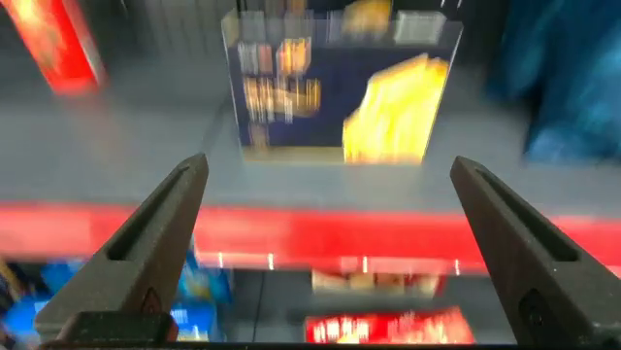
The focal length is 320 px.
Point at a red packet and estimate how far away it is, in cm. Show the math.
Location: (439, 327)
Edges: (306, 325), (468, 325)
Apparent span = 468 - 306 = 162 px
True span ≈ 23.5 cm
Distance from the camera = focal length * true span / apparent span = 320 * 23.5 / 162 = 46.4 cm
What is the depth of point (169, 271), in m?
0.086
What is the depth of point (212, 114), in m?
0.331
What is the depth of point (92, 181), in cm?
25.2
